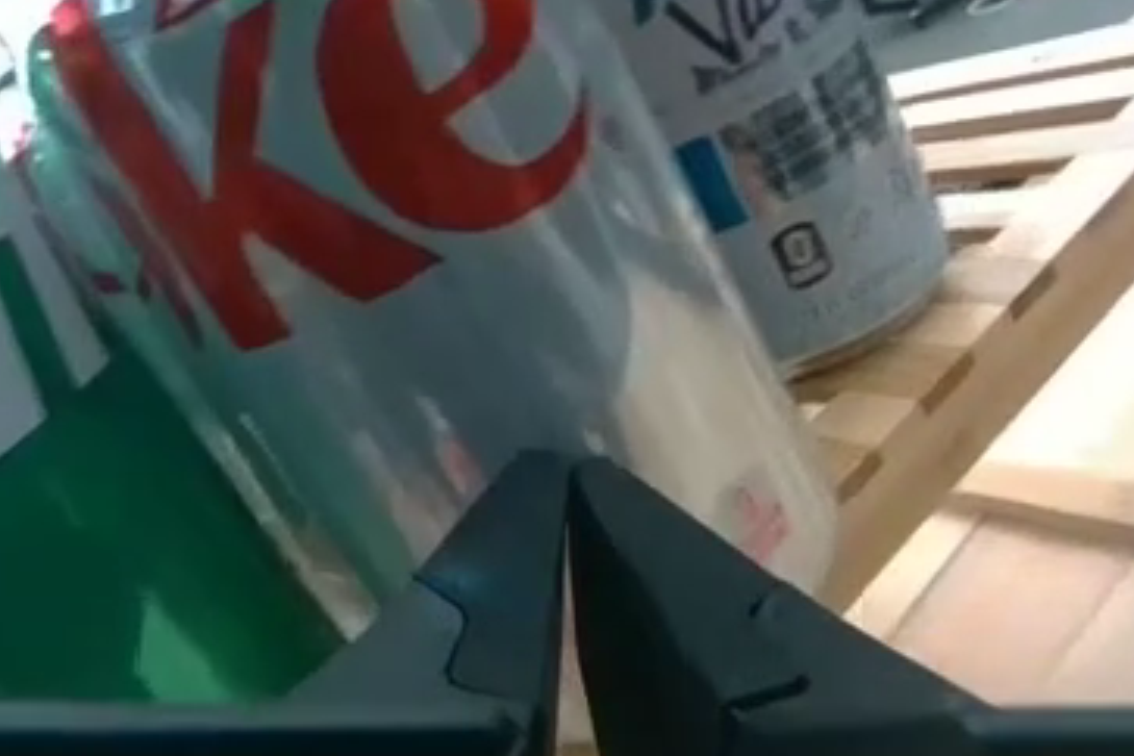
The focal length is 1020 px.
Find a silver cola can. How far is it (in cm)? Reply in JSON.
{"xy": [360, 189], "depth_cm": 10.2}
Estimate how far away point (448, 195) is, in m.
0.102
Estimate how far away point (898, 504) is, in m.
0.157
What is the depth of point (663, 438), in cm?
11.4
